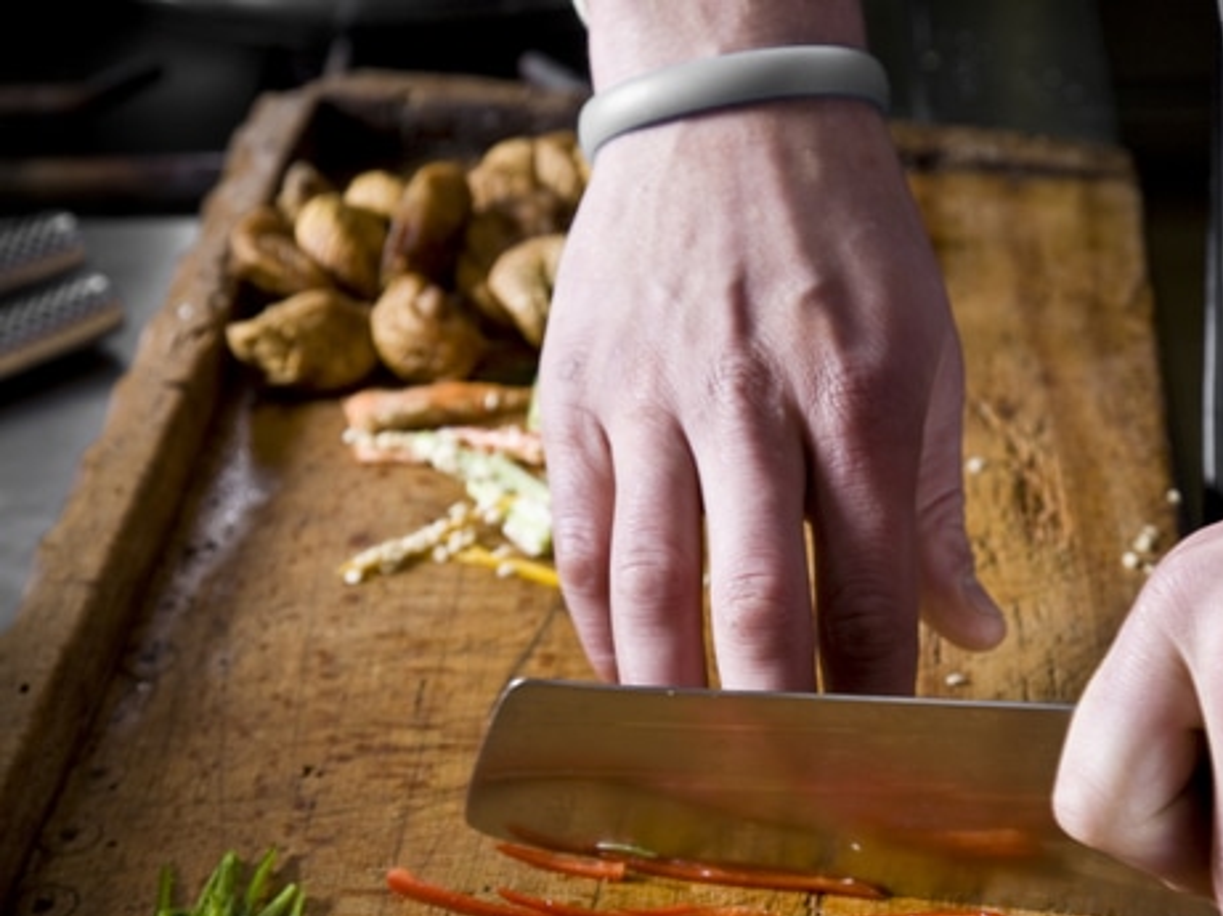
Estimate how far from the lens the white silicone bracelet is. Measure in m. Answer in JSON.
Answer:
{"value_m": 0.643}
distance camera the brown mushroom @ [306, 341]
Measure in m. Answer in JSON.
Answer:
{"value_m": 0.809}
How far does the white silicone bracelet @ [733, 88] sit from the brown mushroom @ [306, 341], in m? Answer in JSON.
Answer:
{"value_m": 0.218}
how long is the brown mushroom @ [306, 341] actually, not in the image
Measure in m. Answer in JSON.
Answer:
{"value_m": 0.041}
